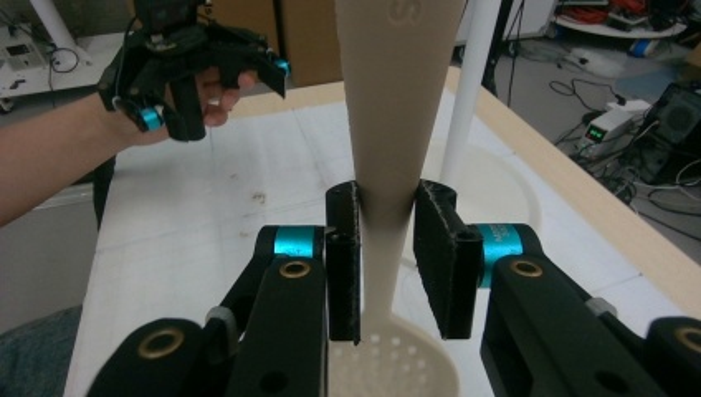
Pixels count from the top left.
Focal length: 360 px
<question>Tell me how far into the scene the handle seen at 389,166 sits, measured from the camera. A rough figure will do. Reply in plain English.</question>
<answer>It's about 9 cm away.</answer>
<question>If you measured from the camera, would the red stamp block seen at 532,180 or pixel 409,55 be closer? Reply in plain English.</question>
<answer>I don't see any red stamp block in this image.</answer>
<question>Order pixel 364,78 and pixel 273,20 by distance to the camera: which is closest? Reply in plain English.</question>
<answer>Pixel 364,78, I think.</answer>
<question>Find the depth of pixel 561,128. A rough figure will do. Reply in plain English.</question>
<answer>171 cm, roughly.</answer>
